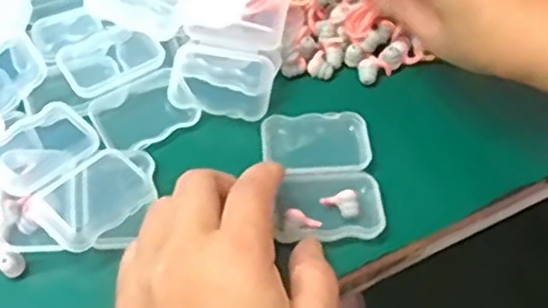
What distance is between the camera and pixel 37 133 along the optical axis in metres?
0.373

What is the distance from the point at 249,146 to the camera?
0.390 metres

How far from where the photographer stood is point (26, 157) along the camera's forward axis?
1.136ft

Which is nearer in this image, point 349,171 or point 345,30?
point 349,171

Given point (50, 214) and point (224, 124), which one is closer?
point (50, 214)

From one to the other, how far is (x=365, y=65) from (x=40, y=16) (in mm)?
200

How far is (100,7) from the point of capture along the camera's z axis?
38.3 centimetres

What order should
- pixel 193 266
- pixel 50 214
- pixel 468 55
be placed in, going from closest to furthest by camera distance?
pixel 193 266, pixel 50 214, pixel 468 55

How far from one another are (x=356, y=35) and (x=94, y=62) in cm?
15.2

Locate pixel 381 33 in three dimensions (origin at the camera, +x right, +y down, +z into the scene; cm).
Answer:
(6.3, -7.2, 41.9)

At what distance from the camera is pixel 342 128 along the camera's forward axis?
379 mm

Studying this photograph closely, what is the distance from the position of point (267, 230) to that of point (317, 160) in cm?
8.8

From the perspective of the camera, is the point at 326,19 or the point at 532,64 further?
the point at 326,19

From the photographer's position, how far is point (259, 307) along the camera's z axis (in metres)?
0.274

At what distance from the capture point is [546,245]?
117.5 cm

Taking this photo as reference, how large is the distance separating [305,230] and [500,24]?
13.3 centimetres

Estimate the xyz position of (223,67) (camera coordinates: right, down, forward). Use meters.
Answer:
(-0.027, -0.047, 0.380)

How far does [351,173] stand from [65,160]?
5.66 inches

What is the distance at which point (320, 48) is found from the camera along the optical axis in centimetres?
41.2

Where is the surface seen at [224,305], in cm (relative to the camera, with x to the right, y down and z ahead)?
(-1.9, 5.9, 27.4)

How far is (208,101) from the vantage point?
381 mm

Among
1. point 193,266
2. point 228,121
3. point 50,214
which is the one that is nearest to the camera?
point 193,266

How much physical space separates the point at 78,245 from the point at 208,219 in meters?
0.065
